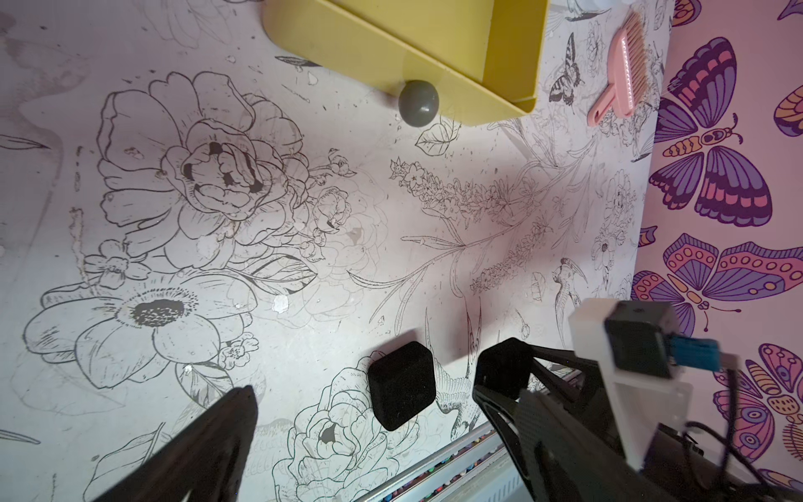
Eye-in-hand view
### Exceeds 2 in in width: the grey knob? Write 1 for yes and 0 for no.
0

